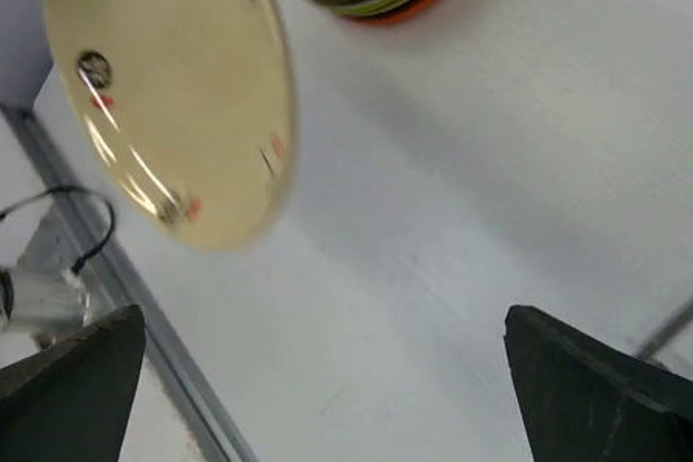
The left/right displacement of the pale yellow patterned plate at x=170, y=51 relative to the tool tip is six centimetres left.
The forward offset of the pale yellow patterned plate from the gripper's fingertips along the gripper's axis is fourteen centimetres.
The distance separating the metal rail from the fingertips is forty-two centimetres.
